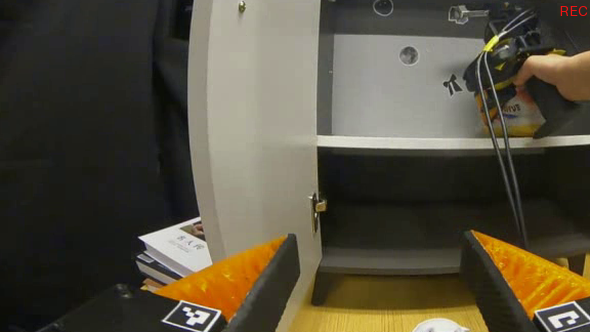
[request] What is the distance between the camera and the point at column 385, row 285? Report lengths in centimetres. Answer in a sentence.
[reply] I'd estimate 53.3 centimeters.
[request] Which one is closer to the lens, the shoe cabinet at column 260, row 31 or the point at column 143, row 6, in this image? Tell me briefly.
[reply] The shoe cabinet at column 260, row 31, it seems.
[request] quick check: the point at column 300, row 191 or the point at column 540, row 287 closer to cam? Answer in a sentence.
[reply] That would be the point at column 540, row 287.
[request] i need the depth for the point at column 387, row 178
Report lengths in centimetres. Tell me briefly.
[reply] About 63.3 centimeters from the camera.
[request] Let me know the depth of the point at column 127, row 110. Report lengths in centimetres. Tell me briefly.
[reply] 83.3 centimeters or so.
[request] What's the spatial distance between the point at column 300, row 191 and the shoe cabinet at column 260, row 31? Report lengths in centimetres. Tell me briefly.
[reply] Looks like 19.8 centimeters.
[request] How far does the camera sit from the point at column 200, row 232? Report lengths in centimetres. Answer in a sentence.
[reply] The point at column 200, row 232 sits about 60.3 centimeters away.
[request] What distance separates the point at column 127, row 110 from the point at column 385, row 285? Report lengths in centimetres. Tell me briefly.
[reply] Close to 79.4 centimeters.
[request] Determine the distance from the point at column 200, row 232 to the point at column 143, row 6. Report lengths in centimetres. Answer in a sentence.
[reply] My estimate is 70.5 centimeters.
